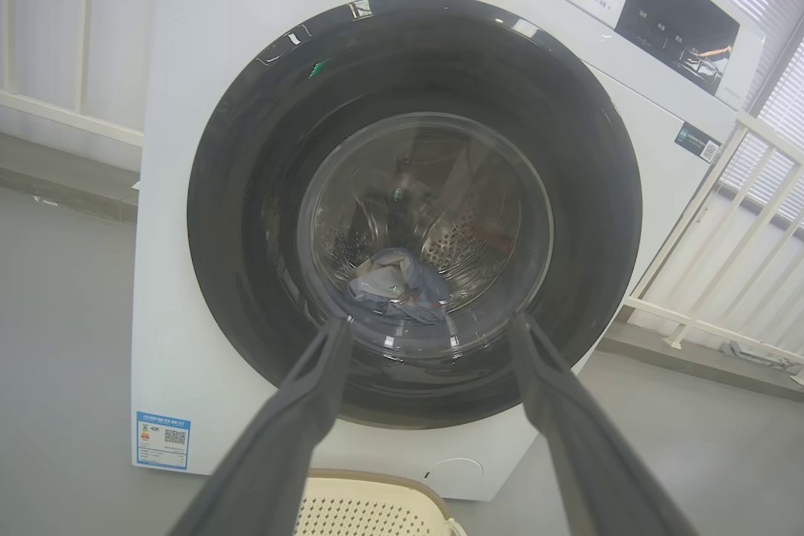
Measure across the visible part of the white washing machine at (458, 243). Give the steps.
Real span ≈ 58.4 cm
Endpoints: (138, 229), (655, 252)
Span in pixels = √((655 − 138)² + (252 − 229)²) = 518 px
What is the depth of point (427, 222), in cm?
44.8
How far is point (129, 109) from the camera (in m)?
0.881
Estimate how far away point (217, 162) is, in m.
0.305
